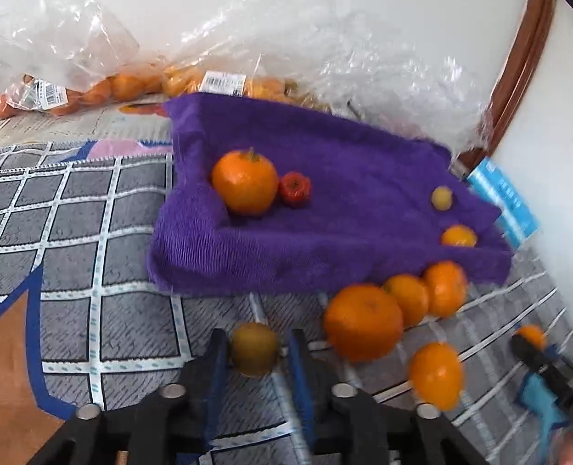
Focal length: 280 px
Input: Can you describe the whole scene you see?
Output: A purple container holding a few round fruits sits on a grey checked cloth, with more orange and brownish-yellow fruits lying on the cloth around it. Clear plastic bags, some with orange fruits in them, are at the back. Dark gripper fingers reach in from the bottom edge.
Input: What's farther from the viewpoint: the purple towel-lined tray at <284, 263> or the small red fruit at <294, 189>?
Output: The small red fruit.
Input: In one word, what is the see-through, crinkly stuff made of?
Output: Plastic
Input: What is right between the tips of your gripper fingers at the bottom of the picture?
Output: It is a small, round, brownish-yellow fruit.
